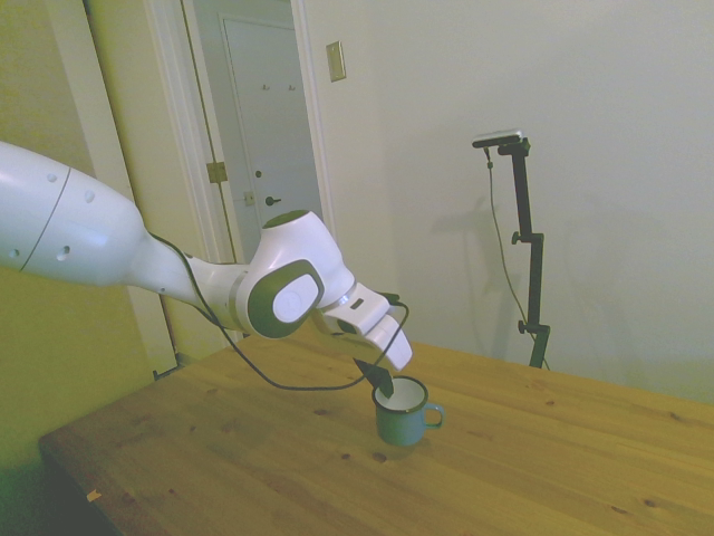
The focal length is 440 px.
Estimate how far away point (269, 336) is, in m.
0.555
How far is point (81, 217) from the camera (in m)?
0.403
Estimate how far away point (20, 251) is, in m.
0.385
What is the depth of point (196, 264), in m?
0.602
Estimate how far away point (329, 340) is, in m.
0.727
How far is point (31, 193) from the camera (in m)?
0.376
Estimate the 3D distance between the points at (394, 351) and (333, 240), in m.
0.174
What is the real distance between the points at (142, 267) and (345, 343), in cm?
31.2
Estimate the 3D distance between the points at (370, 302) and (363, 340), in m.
0.065
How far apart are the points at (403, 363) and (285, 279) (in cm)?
20.8
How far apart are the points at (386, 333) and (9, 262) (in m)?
0.420
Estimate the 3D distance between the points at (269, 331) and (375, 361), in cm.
18.3
